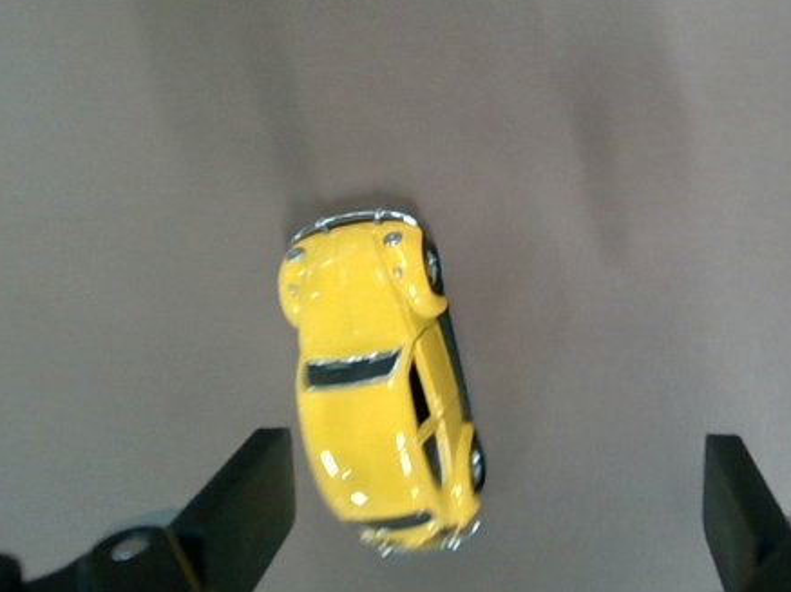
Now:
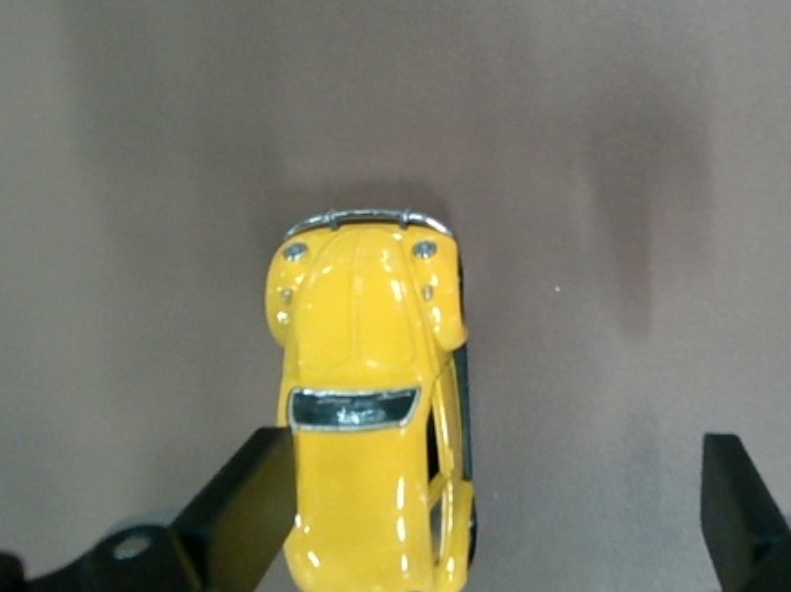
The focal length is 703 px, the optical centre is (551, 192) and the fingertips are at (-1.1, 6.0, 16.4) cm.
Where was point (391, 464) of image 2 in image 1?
[384, 411]
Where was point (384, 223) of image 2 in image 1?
[363, 222]
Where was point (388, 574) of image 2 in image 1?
[399, 498]
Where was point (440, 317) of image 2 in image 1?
[415, 292]
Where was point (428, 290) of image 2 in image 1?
[397, 271]
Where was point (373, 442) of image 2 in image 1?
[368, 395]
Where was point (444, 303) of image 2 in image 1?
[414, 280]
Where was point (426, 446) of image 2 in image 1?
[411, 394]
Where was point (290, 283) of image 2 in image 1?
[294, 279]
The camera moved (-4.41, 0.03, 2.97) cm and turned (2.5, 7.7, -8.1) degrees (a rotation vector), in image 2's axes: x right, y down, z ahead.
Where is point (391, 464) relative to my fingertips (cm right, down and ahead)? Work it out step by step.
In image 1: (384, 411)
Lens distortion: small
With the camera's turn undone = (384, 411) rotated by (-2.5, -7.7, 8.1) degrees = (243, 422)
Disparity in x = 243 - 391 = -148 px
Pixels from centre = 243 - 551 = -308 px
Depth = (focal length * move right - pixels from centre * move ahead) / disparity = (703 * (-4.41) - (-308) * 2.97) / (-148) = (-3100.23 - (-914.76)) / (-148) = -2185.47 / (-148) = 14.8 cm
Right of the camera = (x - centre x) * depth / focal length = (391 - 551) * 14.8 / 703 = -3.4 cm
Down from the camera = (y - centre y) * depth / focal length = (464 - 192) * 14.8 / 703 = 5.7 cm
From the fingertips = (right, down, depth) - fingertips = (-3.4, 5.7, 14.8) - (-1.1, 6.0, 16.4) = (-2.3, -0.3, -1.6) cm
If I closed now, would that point be between the fingertips? maybe
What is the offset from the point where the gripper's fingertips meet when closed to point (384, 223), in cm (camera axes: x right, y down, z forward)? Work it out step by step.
In image 1: (363, 222)
Lens distortion: small
With the camera's turn undone = (363, 222) rotated by (-2.5, -7.7, 8.1) degrees = (252, 220)
Disparity in x = 252 - 384 = -132 px
Pixels from centre = 252 - 551 = -299 px
Depth = (focal length * move right - pixels from centre * move ahead) / disparity = (703 * (-4.41) - (-299) * 2.97) / (-132) = (-3100.23 - (-888.03)) / (-132) = -2212.2 / (-132) = 16.8 cm
Right of the camera = (x - centre x) * depth / focal length = (384 - 551) * 16.8 / 703 = -4.0 cm
Down from the camera = (y - centre y) * depth / focal length = (223 - 192) * 16.8 / 703 = 0.7 cm
From the fingertips = (right, down, depth) - fingertips = (-4.0, 0.7, 16.8) - (-1.1, 6.0, 16.4) = (-2.9, -5.3, 0.4) cm
If I closed now, would that point be between the fingertips? no
